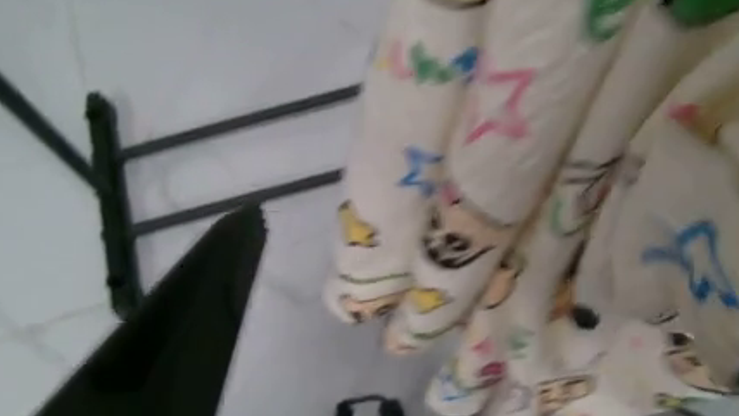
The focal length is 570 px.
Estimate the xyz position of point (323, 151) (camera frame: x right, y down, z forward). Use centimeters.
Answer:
(-7.2, -9.4, 96.0)

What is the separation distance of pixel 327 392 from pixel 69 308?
15.62 inches

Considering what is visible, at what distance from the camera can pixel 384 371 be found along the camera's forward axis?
30.87 inches

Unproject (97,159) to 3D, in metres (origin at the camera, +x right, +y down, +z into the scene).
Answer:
(-0.422, -0.074, 0.928)

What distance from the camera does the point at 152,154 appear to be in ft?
3.162

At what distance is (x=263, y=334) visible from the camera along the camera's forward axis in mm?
817

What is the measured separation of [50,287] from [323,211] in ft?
1.353

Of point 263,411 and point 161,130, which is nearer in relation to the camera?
point 263,411

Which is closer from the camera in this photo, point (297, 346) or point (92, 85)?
point (297, 346)

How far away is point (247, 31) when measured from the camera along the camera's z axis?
3.572ft

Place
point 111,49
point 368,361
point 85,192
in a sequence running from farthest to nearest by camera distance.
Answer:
point 111,49 → point 85,192 → point 368,361

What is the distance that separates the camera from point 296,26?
3.583ft

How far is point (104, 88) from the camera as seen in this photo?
103.5 centimetres

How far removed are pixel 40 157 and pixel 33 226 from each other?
126 millimetres

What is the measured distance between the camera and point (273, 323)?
82.4 cm

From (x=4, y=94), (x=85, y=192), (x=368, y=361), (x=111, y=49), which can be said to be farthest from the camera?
(x=111, y=49)

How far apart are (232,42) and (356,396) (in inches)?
27.00

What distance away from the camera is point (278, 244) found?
34.50 inches

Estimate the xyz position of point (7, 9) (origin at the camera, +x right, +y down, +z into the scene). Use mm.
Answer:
(-666, -367, 1126)

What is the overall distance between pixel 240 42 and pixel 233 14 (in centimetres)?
7.1

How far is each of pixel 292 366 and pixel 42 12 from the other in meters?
0.837

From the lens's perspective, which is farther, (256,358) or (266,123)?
(266,123)

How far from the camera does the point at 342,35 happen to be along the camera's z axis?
1.081 meters
